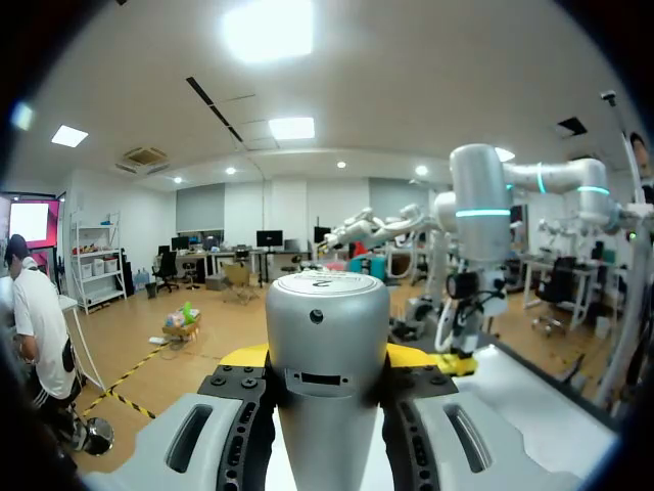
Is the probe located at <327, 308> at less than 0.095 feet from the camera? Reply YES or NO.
NO.
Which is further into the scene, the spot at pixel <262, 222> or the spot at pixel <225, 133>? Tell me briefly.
It's the spot at pixel <262, 222>.
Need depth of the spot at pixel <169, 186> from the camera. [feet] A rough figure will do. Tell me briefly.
Roughly 14 feet.
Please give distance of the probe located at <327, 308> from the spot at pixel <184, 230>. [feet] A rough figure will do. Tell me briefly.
Estimated: 20 feet.
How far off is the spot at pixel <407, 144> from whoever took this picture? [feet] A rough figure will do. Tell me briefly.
Estimated at 11 feet.
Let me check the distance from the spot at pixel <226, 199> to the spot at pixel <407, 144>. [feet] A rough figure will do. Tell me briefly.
Around 14 feet, point to point.
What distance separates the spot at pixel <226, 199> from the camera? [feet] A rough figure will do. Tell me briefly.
About 15 feet.
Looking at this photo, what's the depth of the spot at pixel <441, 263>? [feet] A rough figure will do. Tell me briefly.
It's roughly 7 feet from the lens.
